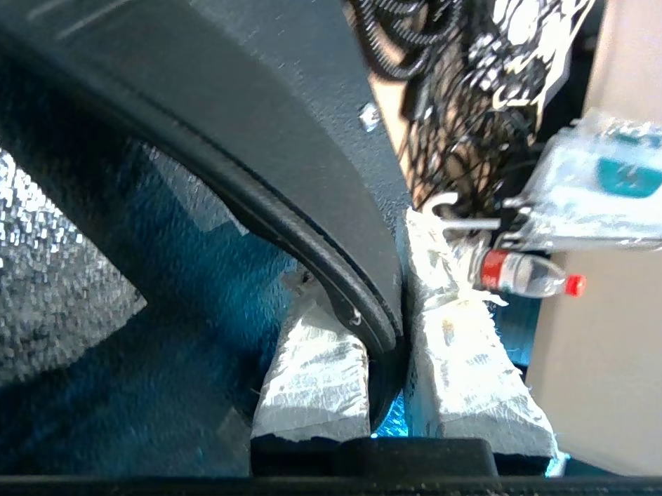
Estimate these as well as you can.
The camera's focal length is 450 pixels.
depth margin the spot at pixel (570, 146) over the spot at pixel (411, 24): 9 cm
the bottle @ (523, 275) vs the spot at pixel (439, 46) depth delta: 11 cm
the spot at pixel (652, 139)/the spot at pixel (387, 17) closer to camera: The spot at pixel (387, 17)
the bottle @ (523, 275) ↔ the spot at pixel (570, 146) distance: 22 cm
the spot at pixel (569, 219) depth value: 66 cm
